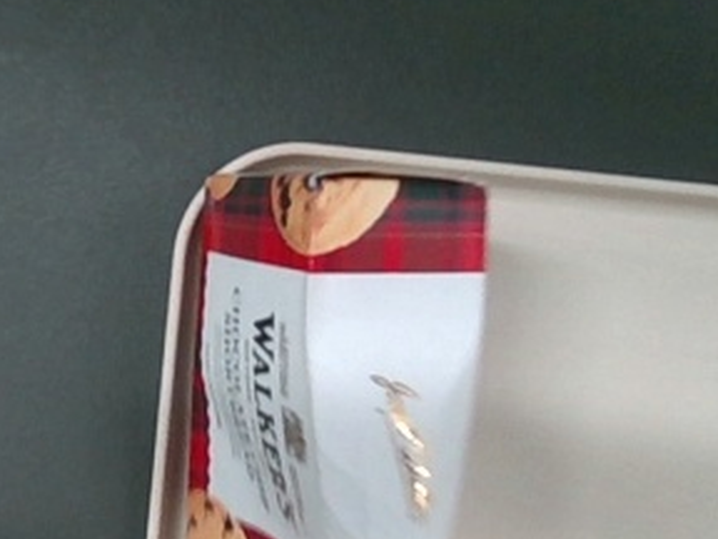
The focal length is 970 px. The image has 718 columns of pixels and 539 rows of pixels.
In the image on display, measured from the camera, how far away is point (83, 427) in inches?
11.13

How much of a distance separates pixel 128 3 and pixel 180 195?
0.191 feet

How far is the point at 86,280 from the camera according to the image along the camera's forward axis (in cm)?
28.3

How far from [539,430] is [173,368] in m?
0.11

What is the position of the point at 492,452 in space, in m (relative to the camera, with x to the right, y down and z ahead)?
(0.039, 0.056, 0.300)

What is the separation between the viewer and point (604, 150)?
307 millimetres

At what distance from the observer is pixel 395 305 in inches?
7.97

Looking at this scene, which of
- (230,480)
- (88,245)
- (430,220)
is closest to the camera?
(430,220)

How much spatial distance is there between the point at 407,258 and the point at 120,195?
11.7cm

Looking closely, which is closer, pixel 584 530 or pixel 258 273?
pixel 258 273

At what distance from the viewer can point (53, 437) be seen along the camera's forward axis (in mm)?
281

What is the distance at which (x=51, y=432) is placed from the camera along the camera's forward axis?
28.1 cm

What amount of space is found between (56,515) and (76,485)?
0.01 meters

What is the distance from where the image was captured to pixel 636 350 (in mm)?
307

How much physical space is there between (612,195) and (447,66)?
62mm

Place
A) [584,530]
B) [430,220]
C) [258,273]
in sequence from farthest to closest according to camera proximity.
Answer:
1. [584,530]
2. [258,273]
3. [430,220]

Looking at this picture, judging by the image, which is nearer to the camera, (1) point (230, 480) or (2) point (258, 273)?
(2) point (258, 273)

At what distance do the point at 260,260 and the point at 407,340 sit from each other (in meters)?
0.04

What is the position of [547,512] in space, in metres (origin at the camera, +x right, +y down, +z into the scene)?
(0.056, 0.075, 0.302)

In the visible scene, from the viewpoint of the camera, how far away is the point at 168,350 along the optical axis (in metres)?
0.28

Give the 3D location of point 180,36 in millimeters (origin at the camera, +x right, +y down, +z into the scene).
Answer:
(-53, -68, 289)

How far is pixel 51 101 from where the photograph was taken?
0.28 m

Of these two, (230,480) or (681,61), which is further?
(681,61)
